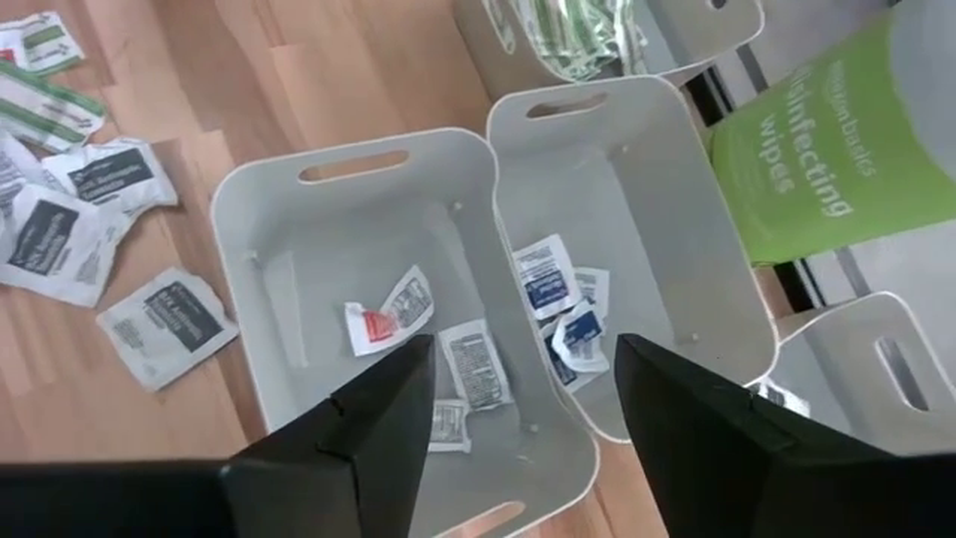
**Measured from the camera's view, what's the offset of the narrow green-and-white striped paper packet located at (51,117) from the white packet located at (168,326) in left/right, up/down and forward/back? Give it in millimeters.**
left by 65 / up by 113 / forward by 3

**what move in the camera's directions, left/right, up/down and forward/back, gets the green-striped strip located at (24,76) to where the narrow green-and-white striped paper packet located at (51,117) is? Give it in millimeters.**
right by 14 / down by 21 / forward by 0

